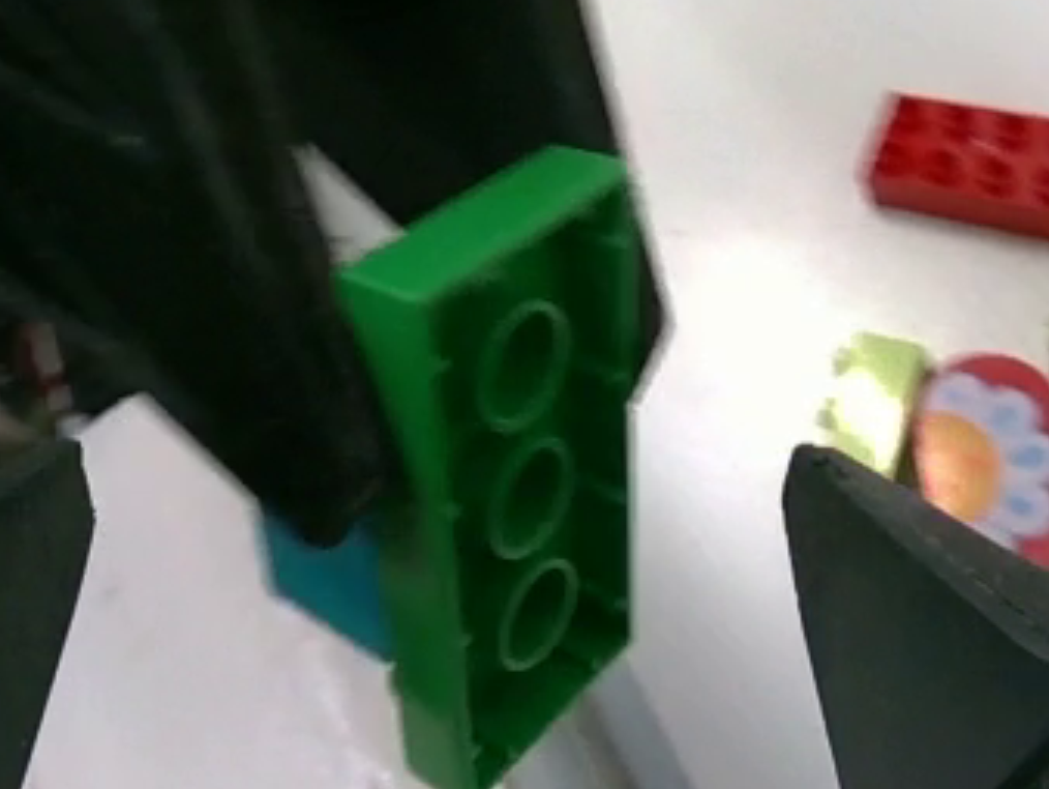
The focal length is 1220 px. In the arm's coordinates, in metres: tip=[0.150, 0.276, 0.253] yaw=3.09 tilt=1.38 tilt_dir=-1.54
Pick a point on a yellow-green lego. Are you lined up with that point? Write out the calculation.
Yellow-green lego: pixel (876, 371)
Where the gripper would land, going straight down: (432, 471)
Gap right in the image: about 0.038 m
Gap up in the image: about 0.095 m
Image right, in the arm's axes = (cos(yaw), sin(yaw)) = (cos(3.09), sin(3.09)) = (-0.999, 0.052)
Image up, in the arm's axes = (-sin(yaw), cos(yaw)) = (-0.052, -0.999)
Move = gap right * image right + gap up * image up = 0.038 * (-0.999, 0.052) + 0.095 * (-0.052, -0.999) = (-0.043, -0.093) m
Target = tip + move = (0.150, 0.276) + (-0.043, -0.093) = (0.107, 0.183) m
Distance to move = sqrt((-0.043)^2 + (-0.093)^2) = 0.102 m
Lined up (within 0.02 m)? 0.102 >= 0.02, so no
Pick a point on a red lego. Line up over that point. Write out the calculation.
Red lego: pixel (972, 166)
Where the gripper would land, going straight down: (432, 471)
Gap right in the image: about 0.075 m
Gap up in the image: about 0.161 m
Image right, in the arm's axes = (cos(yaw), sin(yaw)) = (cos(3.09), sin(3.09)) = (-0.999, 0.052)
Image up, in the arm's axes = (-sin(yaw), cos(yaw)) = (-0.052, -0.999)
Move = gap right * image right + gap up * image up = 0.075 * (-0.999, 0.052) + 0.161 * (-0.052, -0.999) = (-0.083, -0.157) m
Target = tip + move = (0.150, 0.276) + (-0.083, -0.157) = (0.067, 0.119) m
Distance to move = sqrt((-0.083)^2 + (-0.157)^2) = 0.178 m
Lined up to begin with (within 0.02 m)? 0.178 >= 0.02, so no
